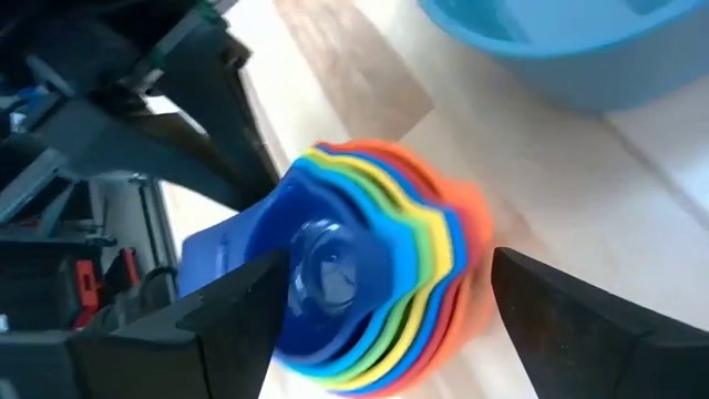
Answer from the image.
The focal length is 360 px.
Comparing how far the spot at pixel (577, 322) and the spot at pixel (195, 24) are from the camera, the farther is the spot at pixel (195, 24).
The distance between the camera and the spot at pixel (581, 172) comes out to 13 cm.
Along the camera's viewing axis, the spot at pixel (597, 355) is 6 cm out.
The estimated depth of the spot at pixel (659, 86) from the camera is 10 cm.
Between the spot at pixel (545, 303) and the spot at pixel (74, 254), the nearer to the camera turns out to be the spot at pixel (545, 303).
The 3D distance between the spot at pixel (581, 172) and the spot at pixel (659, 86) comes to 3 cm.
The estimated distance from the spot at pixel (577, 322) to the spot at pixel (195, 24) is 13 cm.
